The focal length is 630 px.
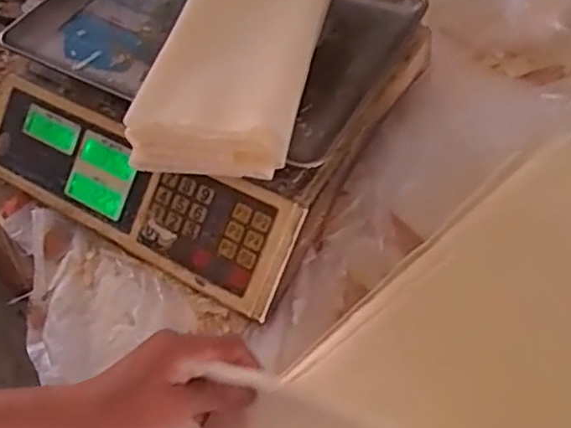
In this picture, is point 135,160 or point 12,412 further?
point 135,160

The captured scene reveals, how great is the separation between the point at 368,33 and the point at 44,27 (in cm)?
30.7

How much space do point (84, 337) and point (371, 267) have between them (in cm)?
24.4

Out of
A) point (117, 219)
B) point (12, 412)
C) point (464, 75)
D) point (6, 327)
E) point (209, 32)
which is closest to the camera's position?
point (12, 412)

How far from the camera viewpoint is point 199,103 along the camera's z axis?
0.434m

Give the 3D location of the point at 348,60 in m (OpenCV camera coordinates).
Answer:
(0.053, -0.131, 0.537)

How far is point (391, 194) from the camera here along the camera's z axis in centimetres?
56.7

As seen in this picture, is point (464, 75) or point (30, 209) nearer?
point (30, 209)

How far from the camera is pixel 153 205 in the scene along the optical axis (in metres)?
0.517

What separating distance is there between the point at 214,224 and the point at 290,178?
7.2cm

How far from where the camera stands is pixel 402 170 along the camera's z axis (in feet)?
1.898

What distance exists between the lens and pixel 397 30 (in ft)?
1.797

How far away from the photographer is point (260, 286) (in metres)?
0.489

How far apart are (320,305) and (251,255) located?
0.231 feet

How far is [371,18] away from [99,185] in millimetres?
287

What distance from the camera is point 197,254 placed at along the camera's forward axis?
1.655 feet

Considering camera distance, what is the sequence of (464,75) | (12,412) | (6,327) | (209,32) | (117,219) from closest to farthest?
(12,412) < (209,32) < (117,219) < (464,75) < (6,327)

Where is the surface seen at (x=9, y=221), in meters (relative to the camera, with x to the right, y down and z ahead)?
(-0.270, 0.008, 0.585)

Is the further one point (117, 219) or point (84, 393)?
point (117, 219)

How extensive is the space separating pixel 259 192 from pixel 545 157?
0.275 m

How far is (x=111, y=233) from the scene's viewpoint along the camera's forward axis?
53.6cm

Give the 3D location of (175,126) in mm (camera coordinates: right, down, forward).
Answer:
(-77, -61, 428)

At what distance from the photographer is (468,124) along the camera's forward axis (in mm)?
609
